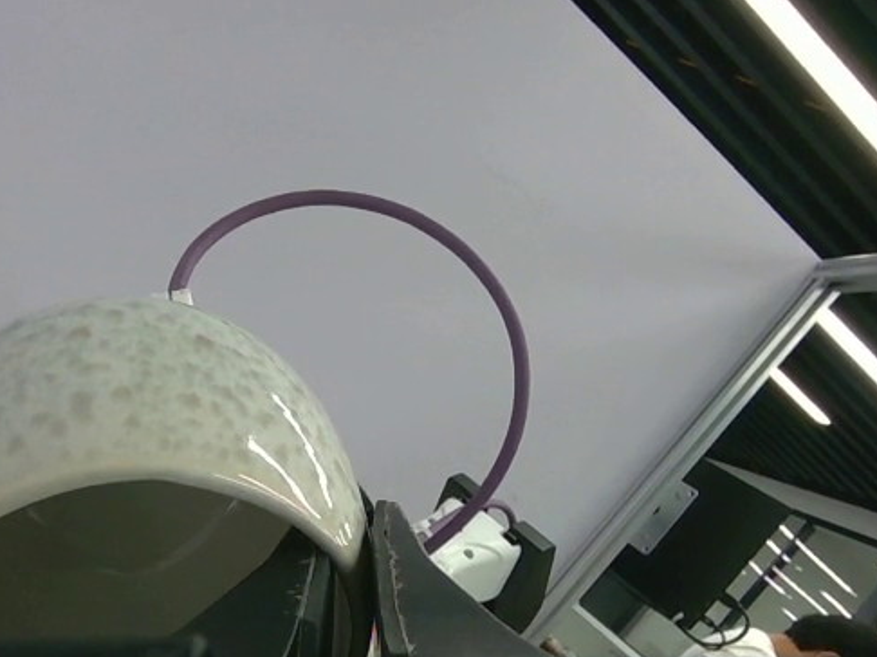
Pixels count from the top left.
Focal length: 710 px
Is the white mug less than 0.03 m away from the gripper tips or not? no
